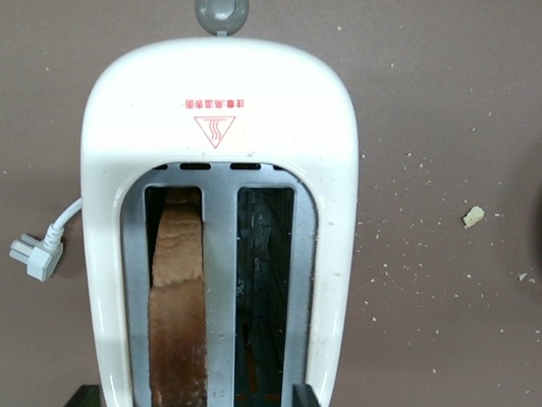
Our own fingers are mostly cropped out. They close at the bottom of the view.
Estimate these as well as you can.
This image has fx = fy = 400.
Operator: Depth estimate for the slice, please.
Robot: 129 mm
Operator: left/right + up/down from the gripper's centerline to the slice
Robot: left by 4 mm, then up by 36 mm
